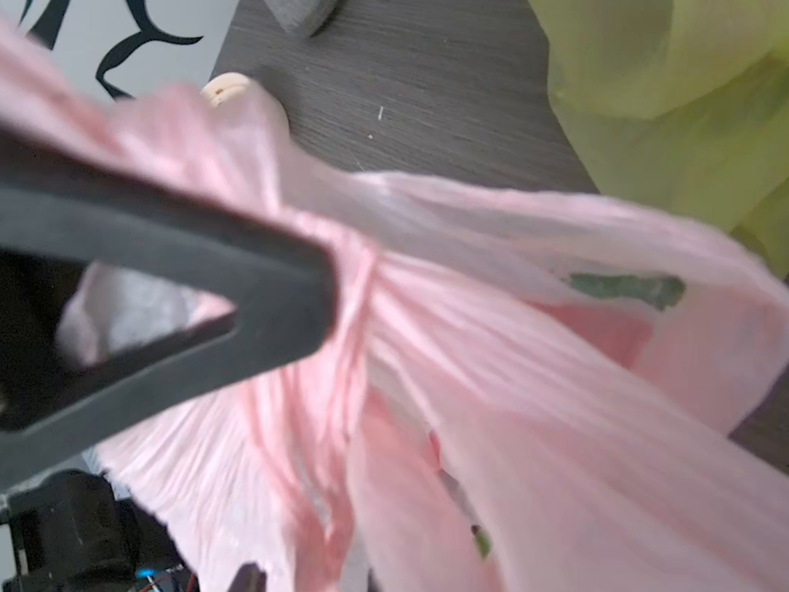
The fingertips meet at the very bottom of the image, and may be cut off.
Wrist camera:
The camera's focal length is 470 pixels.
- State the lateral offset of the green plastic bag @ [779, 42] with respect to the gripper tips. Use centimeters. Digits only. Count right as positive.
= +12.6
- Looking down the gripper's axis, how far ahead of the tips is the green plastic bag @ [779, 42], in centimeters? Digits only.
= 8.9
